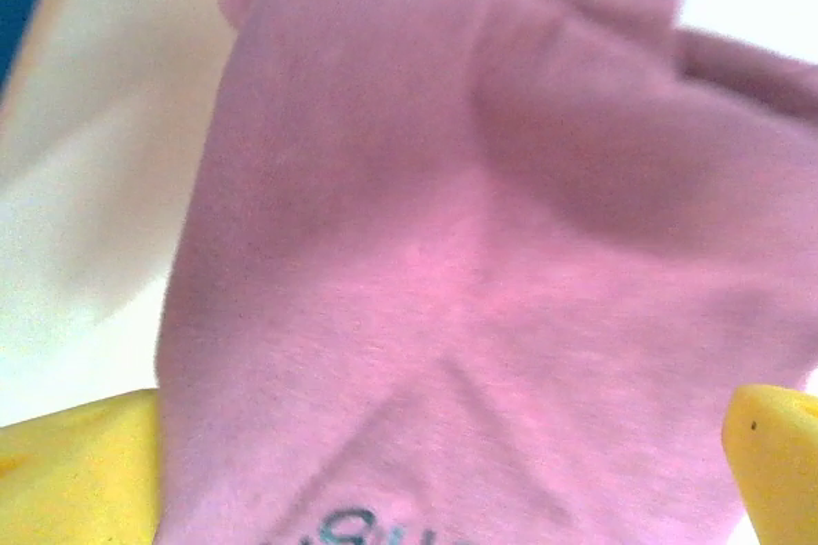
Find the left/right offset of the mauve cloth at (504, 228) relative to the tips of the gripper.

It's 11mm right.

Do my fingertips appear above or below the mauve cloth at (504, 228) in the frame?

In the frame, the fingertips are below the mauve cloth at (504, 228).

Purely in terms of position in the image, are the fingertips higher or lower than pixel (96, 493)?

The fingertips are higher in the image.

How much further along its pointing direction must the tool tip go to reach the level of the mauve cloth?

The mauve cloth: 33mm.

